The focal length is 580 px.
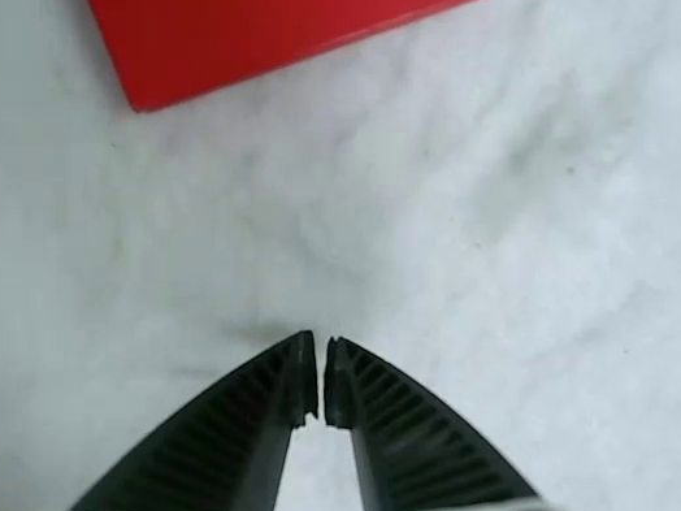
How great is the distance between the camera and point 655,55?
11.4cm

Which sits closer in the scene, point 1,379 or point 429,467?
point 429,467

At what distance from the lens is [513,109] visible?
0.380 ft

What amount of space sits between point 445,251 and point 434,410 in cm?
3.6

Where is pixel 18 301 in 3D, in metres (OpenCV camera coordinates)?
(-0.066, 0.009, 0.121)

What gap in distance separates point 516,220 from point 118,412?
9.4 cm

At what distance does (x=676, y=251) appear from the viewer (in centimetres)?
12.3

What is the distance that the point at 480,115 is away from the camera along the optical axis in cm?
11.6

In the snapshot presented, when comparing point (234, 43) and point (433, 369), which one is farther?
point (433, 369)

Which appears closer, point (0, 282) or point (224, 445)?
point (224, 445)

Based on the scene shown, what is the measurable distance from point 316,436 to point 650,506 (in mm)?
82

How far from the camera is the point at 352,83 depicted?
0.373 feet

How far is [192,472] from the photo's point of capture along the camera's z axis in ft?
0.283

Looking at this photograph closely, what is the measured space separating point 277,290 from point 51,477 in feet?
0.217

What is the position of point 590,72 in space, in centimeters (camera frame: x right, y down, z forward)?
(4.9, -3.6, 11.5)

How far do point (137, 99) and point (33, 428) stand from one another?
7.5 cm

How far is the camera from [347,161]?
11.7cm

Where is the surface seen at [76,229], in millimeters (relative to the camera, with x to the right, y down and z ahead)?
(-53, -5, 118)

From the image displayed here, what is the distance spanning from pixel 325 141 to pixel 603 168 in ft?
0.186

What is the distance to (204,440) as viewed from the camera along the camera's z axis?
9.3 cm

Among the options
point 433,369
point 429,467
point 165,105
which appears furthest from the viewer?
point 433,369

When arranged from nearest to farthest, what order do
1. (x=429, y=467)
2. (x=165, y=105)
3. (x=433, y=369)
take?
1. (x=429, y=467)
2. (x=165, y=105)
3. (x=433, y=369)

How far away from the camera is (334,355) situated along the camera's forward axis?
11.7 cm
